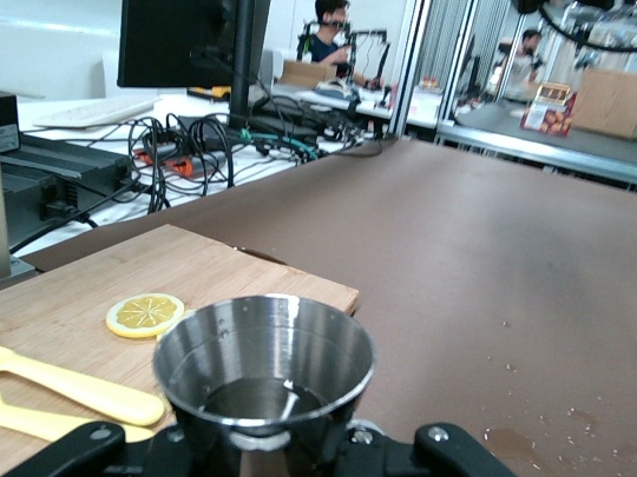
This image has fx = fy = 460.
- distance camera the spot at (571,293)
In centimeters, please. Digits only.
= 57.2
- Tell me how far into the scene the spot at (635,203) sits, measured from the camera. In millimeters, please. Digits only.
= 1102
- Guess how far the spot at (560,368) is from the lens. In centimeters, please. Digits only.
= 42.1
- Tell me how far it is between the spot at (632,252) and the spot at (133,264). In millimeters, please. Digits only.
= 765
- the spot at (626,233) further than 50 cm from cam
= yes
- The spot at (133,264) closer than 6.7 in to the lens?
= no
